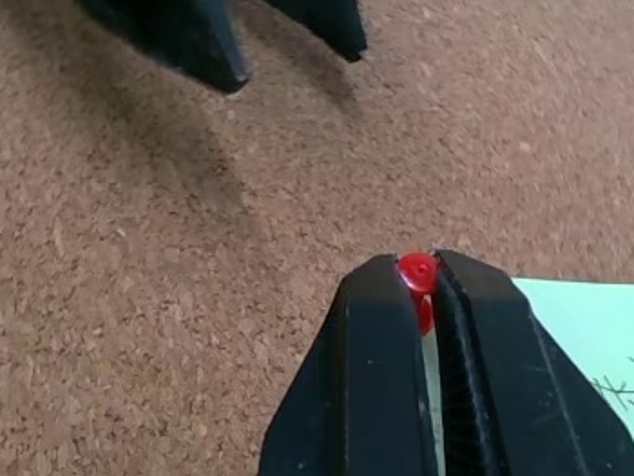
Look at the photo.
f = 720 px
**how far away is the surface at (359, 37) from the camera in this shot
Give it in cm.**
Approximately 18.4 centimeters.

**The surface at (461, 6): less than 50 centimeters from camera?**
yes

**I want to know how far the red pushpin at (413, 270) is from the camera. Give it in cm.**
Somewhere near 9.1 centimeters.

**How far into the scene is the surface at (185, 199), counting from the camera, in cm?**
Roughly 15.8 centimeters.

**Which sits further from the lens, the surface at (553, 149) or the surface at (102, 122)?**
The surface at (553, 149) is farther.

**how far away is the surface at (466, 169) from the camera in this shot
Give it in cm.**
The surface at (466, 169) sits about 19.1 centimeters away.

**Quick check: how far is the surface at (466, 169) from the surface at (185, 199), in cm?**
7.7 centimeters

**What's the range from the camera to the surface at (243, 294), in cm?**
Close to 15.1 centimeters.

